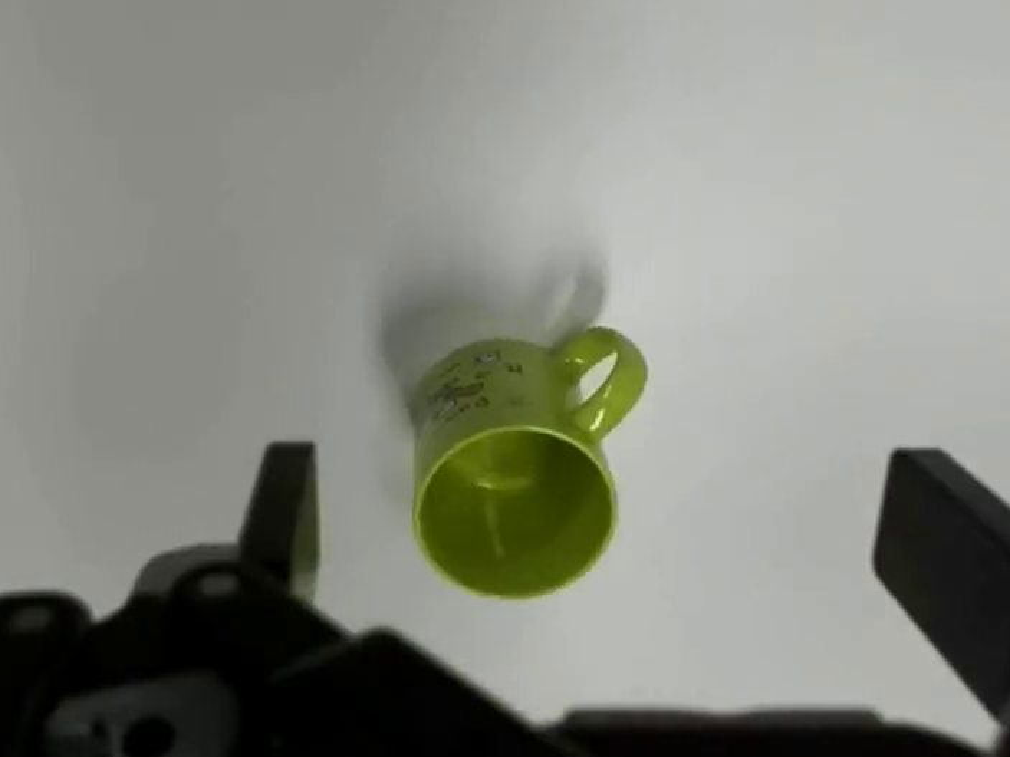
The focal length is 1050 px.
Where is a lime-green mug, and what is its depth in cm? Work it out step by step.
Location: (513, 480)
Edges: (526, 340), (535, 594)
Size in pixels = sqrt((535 - 526)^2 + (594 - 340)^2) = 254 px
Real size: about 11.5 cm
Depth = focal length * real size / size in pixels = 1050 * 11.5 / 254 = 47.5 cm
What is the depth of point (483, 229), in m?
0.483
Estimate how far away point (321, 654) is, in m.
0.098
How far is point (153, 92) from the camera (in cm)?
45.9
